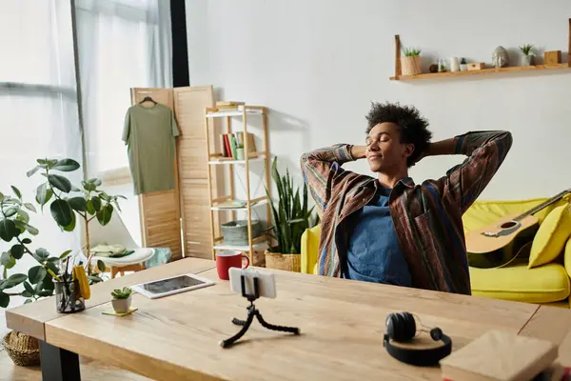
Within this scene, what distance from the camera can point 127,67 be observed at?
16.1ft

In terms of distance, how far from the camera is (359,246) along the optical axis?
2.04m

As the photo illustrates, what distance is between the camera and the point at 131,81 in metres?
4.95

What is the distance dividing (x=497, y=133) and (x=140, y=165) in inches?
130

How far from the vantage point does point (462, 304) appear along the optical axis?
1.46 meters

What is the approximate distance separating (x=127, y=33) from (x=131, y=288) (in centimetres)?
364

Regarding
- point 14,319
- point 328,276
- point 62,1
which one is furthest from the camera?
point 62,1

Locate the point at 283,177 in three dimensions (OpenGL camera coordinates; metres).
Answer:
(-0.02, 0.10, -4.46)

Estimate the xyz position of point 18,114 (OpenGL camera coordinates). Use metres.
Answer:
(-1.80, 0.51, -3.91)

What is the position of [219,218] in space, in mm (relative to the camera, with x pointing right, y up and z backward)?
(-588, -250, -5168)

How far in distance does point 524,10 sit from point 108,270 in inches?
129

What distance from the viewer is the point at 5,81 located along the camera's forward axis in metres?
3.83

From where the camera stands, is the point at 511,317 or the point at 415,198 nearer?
the point at 511,317

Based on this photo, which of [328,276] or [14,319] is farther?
[328,276]

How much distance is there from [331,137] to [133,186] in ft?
5.53

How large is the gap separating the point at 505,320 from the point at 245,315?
617 millimetres

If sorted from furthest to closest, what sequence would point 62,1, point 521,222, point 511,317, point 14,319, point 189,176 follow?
point 189,176, point 62,1, point 521,222, point 14,319, point 511,317

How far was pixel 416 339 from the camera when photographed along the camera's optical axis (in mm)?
1185

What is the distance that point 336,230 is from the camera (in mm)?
2088

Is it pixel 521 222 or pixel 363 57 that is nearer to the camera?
pixel 521 222

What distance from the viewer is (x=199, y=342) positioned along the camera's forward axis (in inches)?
50.6

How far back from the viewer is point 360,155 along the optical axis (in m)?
2.38

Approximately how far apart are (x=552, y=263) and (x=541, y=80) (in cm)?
122
